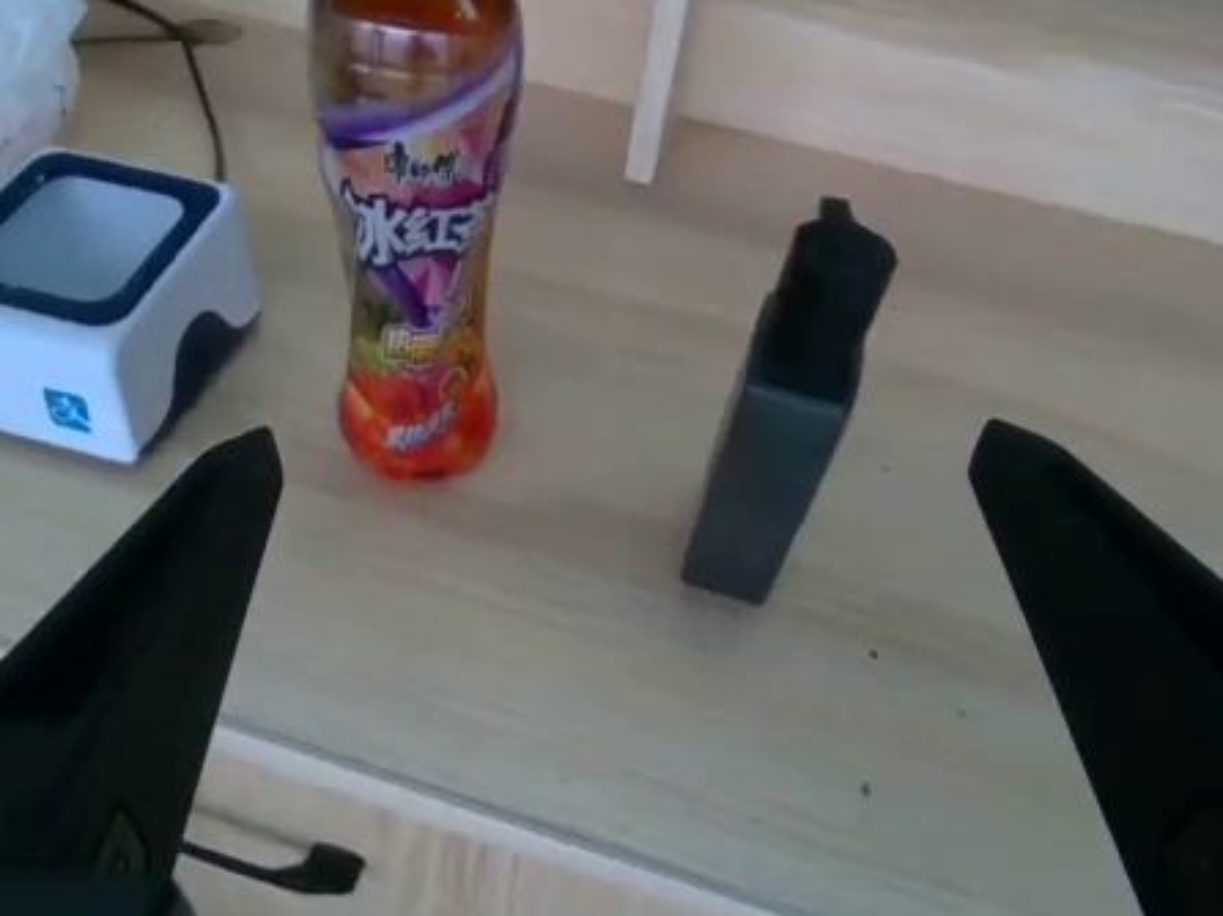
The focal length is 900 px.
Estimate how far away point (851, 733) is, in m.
0.317
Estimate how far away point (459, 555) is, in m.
0.351
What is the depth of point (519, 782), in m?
0.295
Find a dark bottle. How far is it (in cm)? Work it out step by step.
Position in the image: (799, 382)
Endpoints: (739, 383), (845, 420)
Apparent span = √((845 − 739)² + (420 − 383)²) = 112 px
Actual span ≈ 3.2 cm
Depth = focal length × actual span ÷ apparent span = 900 × 3.2 ÷ 112 = 25.7 cm
